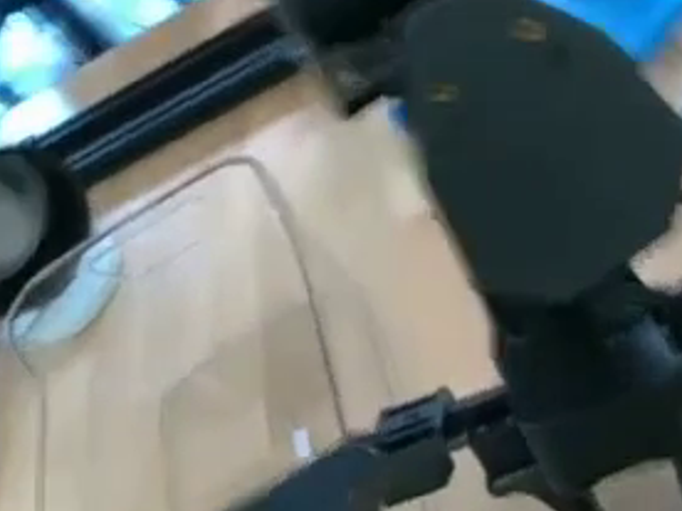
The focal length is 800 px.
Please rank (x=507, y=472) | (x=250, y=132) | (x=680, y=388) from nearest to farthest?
(x=680, y=388)
(x=507, y=472)
(x=250, y=132)

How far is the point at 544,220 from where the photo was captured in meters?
0.187

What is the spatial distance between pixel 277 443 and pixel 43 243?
0.224 m

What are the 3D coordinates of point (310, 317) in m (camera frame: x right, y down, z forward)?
(-0.017, 0.038, 0.491)

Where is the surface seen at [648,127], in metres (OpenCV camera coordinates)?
(0.072, -0.030, 0.183)

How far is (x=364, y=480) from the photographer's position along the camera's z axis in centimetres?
8.9

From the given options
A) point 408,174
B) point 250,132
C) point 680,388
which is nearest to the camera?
point 680,388

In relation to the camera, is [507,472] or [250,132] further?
[250,132]

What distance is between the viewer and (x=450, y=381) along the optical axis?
1.354 feet

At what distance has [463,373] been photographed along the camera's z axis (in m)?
0.410

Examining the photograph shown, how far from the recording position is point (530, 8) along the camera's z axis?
0.189 metres

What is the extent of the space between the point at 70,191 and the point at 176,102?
149mm

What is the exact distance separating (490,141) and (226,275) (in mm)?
384

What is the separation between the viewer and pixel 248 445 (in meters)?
0.462

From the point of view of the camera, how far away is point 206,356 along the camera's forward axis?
0.521 m

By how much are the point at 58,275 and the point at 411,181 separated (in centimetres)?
24.4

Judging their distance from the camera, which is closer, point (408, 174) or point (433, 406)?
point (433, 406)

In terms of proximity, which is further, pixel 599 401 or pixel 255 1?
pixel 255 1

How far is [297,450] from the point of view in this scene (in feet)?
1.449

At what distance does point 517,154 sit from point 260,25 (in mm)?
512

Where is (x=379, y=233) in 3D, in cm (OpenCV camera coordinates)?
(2.5, -1.3, 50.0)

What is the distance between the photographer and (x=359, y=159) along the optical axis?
21.56 inches

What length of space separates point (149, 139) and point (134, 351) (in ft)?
0.636
